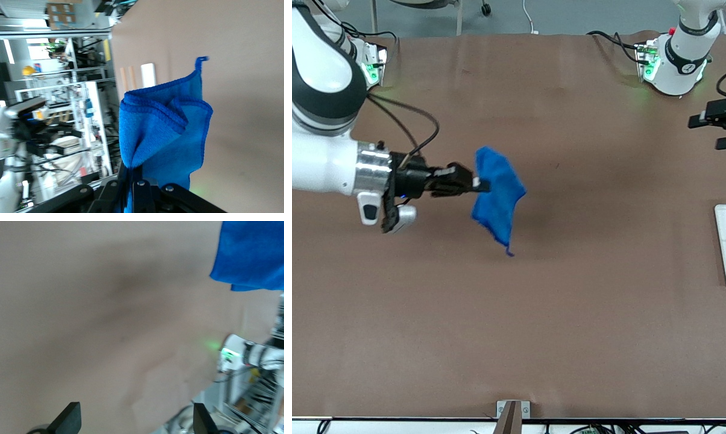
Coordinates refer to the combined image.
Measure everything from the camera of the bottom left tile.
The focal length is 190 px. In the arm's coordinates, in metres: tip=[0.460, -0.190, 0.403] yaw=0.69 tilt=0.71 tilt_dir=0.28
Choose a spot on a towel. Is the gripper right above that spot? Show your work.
Towel: pixel (260, 255)
Spot straight below the gripper: (40, 325)
Gap right in the picture ≈ 0.358 m
Gap up in the picture ≈ 0.142 m
Picture right, in the arm's axes = (cos(yaw), sin(yaw)) = (cos(0.69), sin(0.69)) = (0.771, 0.637)
Picture up, in the arm's axes = (-sin(yaw), cos(yaw)) = (-0.637, 0.771)
Move = gap right × picture right + gap up × picture up = 0.358 × (0.771, 0.637) + 0.142 × (-0.637, 0.771) = (0.186, 0.338) m
Target = tip + move = (0.460, -0.190) + (0.186, 0.338) = (0.646, 0.148) m
Length of the move = √(0.186² + 0.338²) = 0.386 m
Lined up (within 0.02 m)? 0.386 ≥ 0.02, so no
